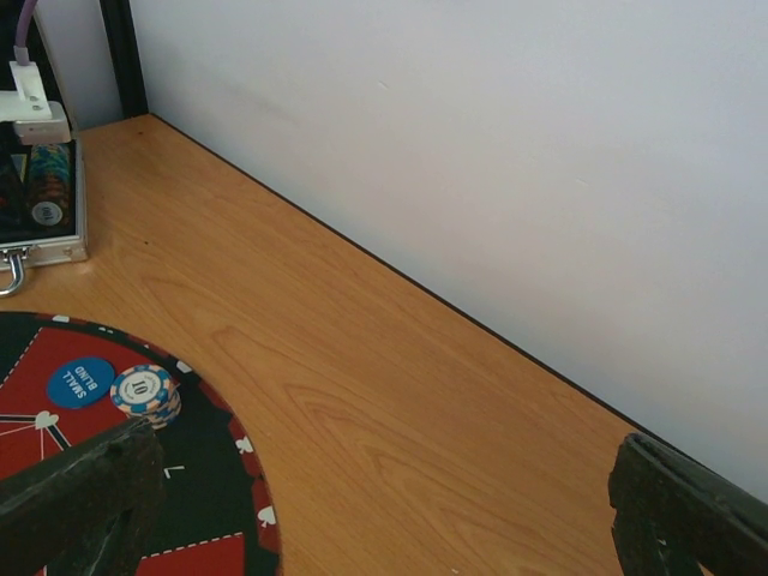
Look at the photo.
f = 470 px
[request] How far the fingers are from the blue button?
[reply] around 38.6 centimetres
